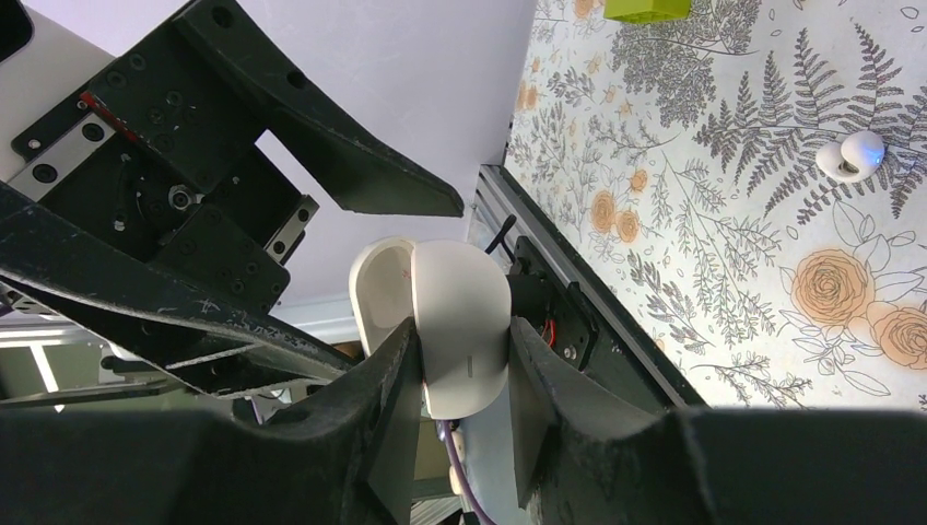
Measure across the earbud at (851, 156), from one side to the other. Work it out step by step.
Physical size ≈ 2.1 cm
Edges: (845, 139), (860, 180)
Size in the image = sqrt((860 - 845)^2 + (180 - 139)^2) = 44 px
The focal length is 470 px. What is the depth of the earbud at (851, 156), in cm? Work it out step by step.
Depth = focal length * physical size / size in the image = 470 * 2.1 / 44 = 22.4 cm
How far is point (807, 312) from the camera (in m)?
0.254
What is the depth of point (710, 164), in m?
0.318
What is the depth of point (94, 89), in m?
0.153
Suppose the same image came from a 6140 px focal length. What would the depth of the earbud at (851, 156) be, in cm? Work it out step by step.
Depth = focal length * physical size / size in the image = 6140 * 2.1 / 44 = 293.0 cm
